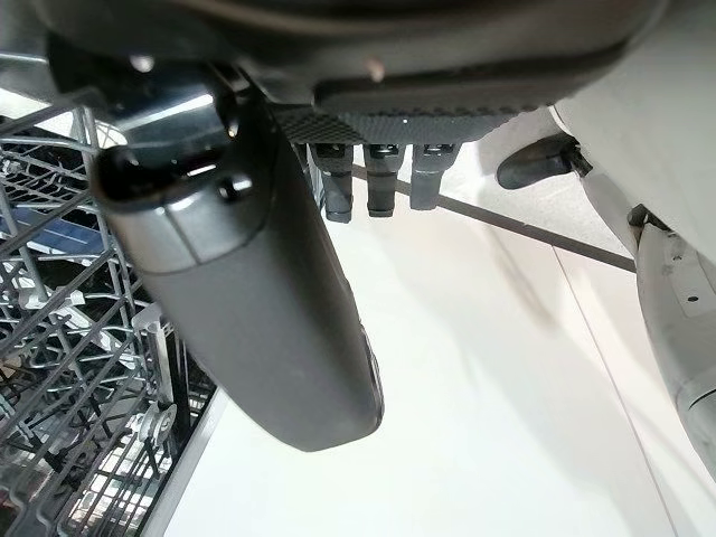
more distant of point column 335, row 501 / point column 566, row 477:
Point column 566, row 477.
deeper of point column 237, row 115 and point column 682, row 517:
Point column 682, row 517.
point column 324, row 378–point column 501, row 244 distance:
27.9 in.
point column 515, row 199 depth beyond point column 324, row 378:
27.0 in.
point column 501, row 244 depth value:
27.7 in.
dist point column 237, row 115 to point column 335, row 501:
11.8 in.
